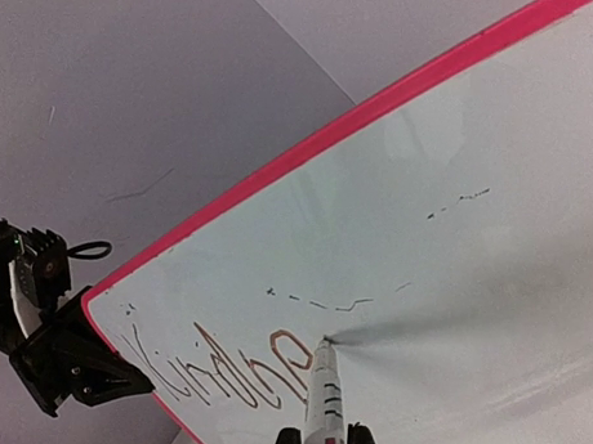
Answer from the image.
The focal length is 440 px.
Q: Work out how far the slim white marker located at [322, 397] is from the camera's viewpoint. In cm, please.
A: 12.0 centimeters
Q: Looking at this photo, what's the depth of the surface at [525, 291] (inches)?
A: 4.4 inches
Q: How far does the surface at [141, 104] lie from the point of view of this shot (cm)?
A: 65.5 centimeters
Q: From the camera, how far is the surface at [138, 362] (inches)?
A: 10.9 inches
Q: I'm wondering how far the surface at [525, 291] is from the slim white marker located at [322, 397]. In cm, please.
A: 6.5 centimeters
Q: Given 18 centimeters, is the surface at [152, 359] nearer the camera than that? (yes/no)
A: no
